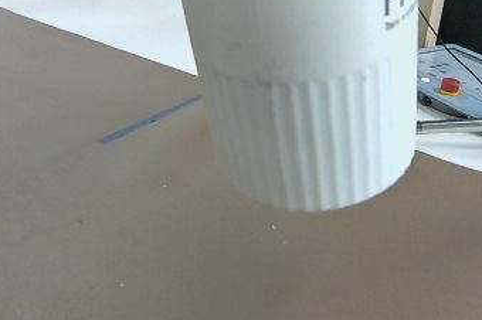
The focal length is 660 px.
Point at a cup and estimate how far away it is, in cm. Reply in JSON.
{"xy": [302, 3], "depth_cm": 23.2}
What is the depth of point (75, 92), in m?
0.68
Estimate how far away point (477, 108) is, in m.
0.97
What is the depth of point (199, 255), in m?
0.45
